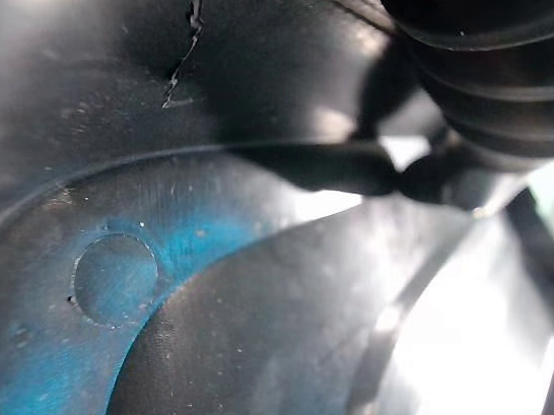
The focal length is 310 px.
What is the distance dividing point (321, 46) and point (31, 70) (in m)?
0.063

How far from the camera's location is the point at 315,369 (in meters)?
0.096

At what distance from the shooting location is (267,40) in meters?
0.071

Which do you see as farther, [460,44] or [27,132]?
[27,132]

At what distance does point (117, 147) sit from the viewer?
8.2cm

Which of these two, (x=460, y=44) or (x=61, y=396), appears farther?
(x=61, y=396)

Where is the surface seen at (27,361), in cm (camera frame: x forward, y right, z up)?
(7.9, -6.6, -4.1)

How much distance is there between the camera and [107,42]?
0.064 m

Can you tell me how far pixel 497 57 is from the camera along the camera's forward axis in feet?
0.151

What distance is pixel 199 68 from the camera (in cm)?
7.4

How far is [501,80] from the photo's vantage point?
0.048 meters

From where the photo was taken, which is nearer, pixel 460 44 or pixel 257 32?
pixel 460 44

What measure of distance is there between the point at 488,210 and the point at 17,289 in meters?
0.125

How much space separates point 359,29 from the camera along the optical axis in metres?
0.072

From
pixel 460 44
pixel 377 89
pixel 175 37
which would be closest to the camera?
pixel 460 44

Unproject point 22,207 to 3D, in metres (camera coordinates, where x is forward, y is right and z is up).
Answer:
(0.077, -0.065, 0.000)

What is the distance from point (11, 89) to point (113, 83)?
0.063 feet

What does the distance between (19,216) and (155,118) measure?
0.043 meters

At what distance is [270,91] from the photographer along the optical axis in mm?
83

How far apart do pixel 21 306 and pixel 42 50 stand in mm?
63

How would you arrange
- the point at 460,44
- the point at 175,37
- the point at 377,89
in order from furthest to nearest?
the point at 377,89 > the point at 175,37 > the point at 460,44

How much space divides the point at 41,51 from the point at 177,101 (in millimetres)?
28

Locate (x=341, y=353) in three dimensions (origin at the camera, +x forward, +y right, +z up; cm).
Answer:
(10.0, 2.1, -4.9)
